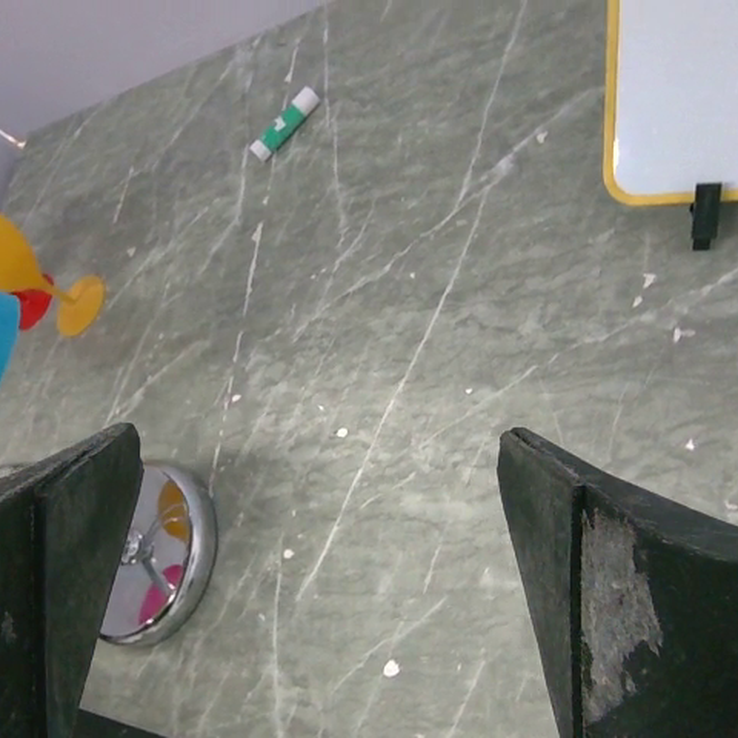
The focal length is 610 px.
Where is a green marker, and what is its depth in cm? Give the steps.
Pixel: (291, 119)
Edge pixels: (257, 155), (314, 92)
Span in pixels = sqrt((314 - 257)^2 + (155 - 92)^2) = 85 px
Real span: about 8.1 cm
Distance = focal length * real span / span in pixels = 610 * 8.1 / 85 = 58.1 cm
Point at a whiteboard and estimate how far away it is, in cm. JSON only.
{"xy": [715, 80], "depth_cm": 33.2}
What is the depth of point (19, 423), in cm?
65.1
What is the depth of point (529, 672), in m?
0.33
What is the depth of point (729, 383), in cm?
33.2
